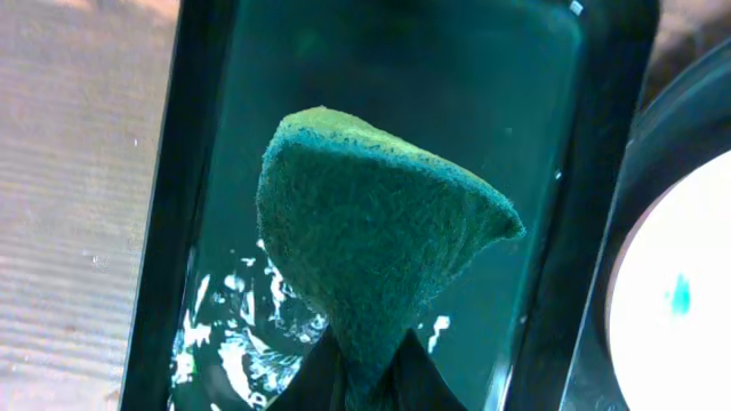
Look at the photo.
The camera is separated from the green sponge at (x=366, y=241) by 7.3 cm.
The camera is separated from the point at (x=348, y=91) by 18.3 cm.
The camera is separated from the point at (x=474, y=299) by 19.8 cm.
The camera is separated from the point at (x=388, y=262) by 7.4 cm.
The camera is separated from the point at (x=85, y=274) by 18.2 cm.
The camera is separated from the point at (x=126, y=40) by 17.4 cm.
